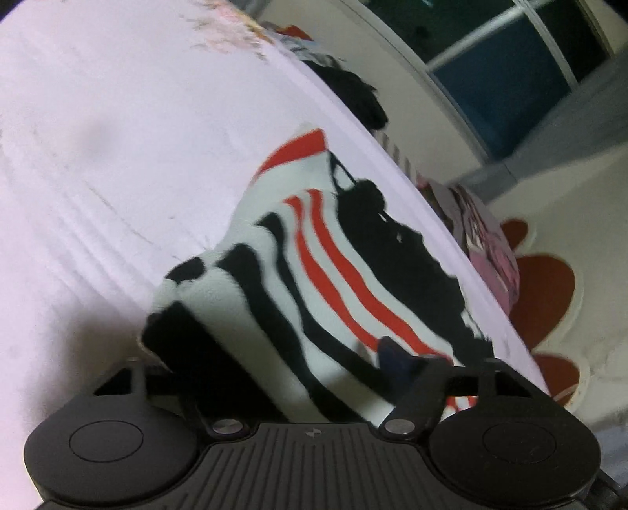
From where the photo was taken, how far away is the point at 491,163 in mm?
1598

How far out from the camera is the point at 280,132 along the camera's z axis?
0.837ft

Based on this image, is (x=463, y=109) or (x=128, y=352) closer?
(x=128, y=352)

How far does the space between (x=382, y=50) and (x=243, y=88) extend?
1.607 meters

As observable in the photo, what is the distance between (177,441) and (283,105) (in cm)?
31.6

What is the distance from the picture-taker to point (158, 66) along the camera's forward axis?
17.5 centimetres

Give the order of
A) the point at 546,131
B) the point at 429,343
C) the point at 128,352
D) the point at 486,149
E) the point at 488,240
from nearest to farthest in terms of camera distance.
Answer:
the point at 128,352, the point at 429,343, the point at 488,240, the point at 546,131, the point at 486,149

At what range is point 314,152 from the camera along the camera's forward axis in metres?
0.222

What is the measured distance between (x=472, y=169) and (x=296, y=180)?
6.320 ft

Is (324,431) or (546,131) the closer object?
(324,431)

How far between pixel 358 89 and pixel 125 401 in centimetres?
126.6

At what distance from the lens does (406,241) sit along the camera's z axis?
32.5cm

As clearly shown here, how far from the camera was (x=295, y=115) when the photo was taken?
289 millimetres

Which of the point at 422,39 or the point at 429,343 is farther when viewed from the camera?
the point at 422,39

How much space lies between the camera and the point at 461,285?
0.432 m

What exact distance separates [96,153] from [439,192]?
4.670ft

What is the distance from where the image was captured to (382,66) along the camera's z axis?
54.17 inches

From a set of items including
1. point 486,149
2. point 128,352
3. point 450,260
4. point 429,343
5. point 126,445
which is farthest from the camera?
point 486,149

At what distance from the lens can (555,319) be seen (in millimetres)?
1065

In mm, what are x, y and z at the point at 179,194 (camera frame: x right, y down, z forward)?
(-78, -45, 152)

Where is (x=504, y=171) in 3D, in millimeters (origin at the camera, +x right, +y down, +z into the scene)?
(1233, -654, 1523)

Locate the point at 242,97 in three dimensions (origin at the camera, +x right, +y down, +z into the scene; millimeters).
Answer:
(-68, -166, 237)

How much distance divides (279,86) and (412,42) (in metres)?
1.632
